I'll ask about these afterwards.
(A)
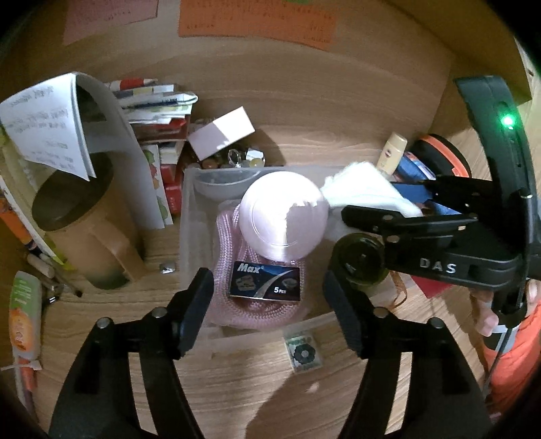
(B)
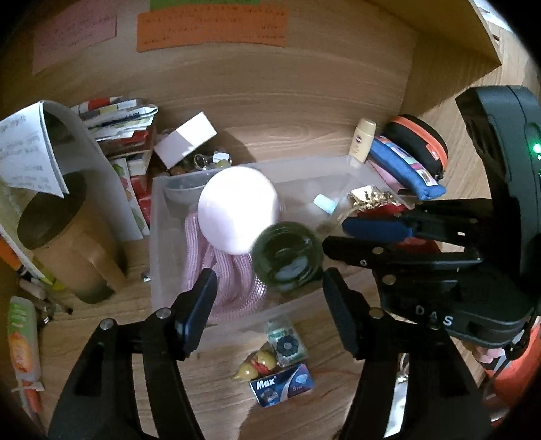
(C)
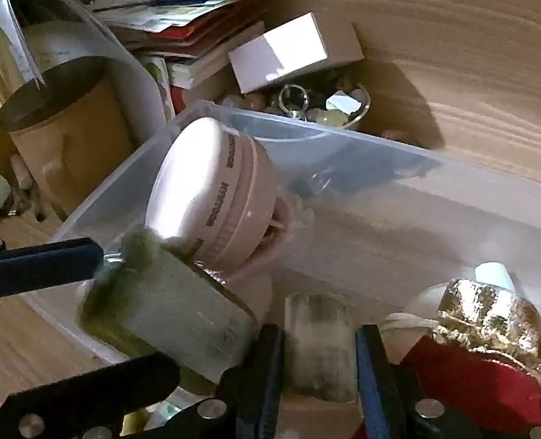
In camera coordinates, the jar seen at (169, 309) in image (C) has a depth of 107 mm.
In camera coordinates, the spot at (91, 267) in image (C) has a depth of 143 mm.
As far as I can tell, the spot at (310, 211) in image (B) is 289 mm from the camera.
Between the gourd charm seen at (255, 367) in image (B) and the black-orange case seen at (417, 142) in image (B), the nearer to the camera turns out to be the gourd charm.
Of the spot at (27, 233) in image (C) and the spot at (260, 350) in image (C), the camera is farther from the spot at (27, 233) in image (C).
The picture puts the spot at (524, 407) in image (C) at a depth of 78 mm.
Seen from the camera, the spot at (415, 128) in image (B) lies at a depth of 307 mm.
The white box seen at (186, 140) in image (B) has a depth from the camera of 212 mm.
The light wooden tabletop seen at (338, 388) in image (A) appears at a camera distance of 134 mm.
